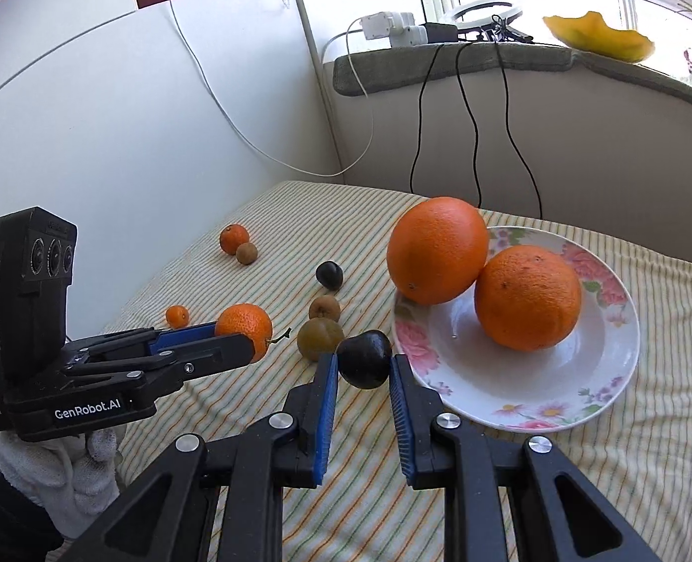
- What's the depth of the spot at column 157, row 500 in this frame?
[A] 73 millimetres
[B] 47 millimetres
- [B]
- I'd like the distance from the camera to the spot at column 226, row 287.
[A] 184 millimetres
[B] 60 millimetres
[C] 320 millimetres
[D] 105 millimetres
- [C]
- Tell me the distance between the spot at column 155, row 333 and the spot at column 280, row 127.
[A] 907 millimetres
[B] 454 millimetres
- [B]
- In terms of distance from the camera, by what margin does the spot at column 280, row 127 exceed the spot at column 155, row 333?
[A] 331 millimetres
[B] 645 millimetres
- [A]
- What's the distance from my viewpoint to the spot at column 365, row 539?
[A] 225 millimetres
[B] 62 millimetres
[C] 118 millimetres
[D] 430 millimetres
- [C]
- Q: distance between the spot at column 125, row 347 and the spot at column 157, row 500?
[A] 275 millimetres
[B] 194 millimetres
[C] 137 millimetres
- [C]
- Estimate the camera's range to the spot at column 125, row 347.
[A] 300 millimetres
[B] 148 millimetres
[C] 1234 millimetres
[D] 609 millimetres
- [B]
